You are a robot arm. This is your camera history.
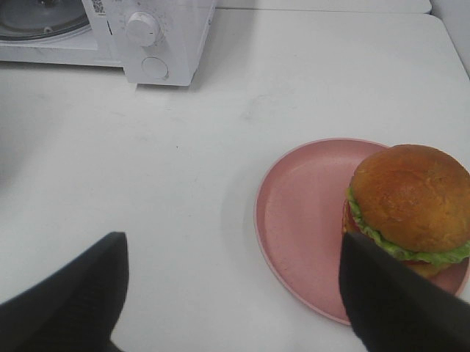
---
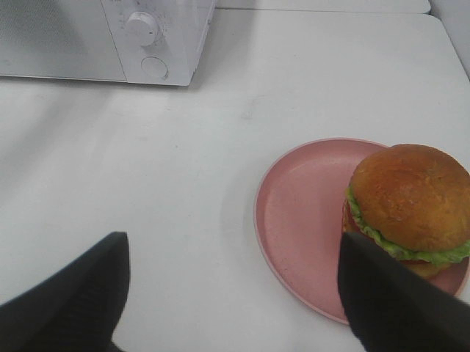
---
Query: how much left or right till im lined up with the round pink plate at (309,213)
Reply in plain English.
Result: Something like 83 millimetres right.
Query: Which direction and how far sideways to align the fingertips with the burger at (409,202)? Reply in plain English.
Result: 137 millimetres right, approximately.
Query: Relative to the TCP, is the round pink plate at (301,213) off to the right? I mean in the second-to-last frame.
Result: Yes
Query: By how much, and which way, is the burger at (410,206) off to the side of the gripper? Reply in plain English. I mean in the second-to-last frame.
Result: Probably 138 millimetres right.
